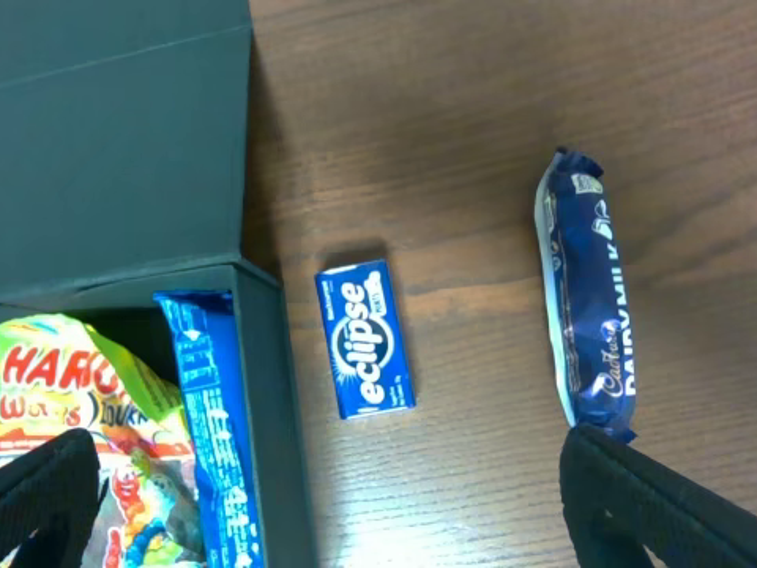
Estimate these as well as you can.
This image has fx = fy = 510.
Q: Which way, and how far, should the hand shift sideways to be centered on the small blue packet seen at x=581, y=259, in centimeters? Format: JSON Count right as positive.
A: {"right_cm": 12.5}
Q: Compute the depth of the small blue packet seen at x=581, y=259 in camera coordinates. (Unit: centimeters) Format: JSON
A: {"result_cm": 24.7}
